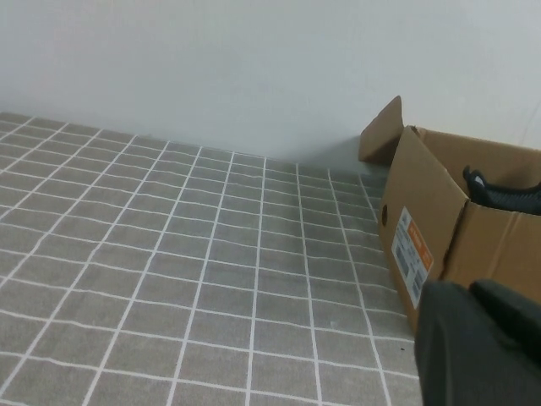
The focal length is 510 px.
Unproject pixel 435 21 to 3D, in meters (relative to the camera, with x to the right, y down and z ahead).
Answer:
(0.228, -0.262, 0.701)

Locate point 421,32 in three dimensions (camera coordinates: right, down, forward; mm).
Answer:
(210, -249, 707)

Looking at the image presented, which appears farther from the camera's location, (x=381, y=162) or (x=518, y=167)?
(x=381, y=162)

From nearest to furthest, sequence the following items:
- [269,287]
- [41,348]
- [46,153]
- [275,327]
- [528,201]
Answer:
[41,348] → [275,327] → [269,287] → [528,201] → [46,153]

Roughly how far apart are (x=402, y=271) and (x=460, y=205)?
11.5cm

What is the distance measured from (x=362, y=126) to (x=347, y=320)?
40.4 cm

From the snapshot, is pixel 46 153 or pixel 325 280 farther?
pixel 46 153

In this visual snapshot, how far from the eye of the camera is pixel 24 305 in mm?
380

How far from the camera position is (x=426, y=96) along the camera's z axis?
2.444 feet

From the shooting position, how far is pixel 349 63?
724 millimetres

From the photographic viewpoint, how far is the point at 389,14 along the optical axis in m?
0.698

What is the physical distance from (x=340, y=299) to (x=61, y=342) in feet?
0.765

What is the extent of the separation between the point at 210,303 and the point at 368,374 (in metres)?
0.136

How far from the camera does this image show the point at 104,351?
35.2 centimetres

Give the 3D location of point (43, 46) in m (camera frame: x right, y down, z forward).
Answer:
(-0.311, -0.234, 0.719)

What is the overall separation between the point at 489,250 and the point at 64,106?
24.51 inches

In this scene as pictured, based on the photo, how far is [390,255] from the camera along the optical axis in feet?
1.734

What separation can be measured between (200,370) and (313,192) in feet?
1.235

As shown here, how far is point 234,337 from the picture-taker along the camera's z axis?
38.8 centimetres

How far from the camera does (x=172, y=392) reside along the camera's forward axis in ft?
1.082

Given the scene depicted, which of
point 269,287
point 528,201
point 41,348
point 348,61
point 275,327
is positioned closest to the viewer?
point 41,348

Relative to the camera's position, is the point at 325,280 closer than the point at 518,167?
Yes

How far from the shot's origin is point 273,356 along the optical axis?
0.377m
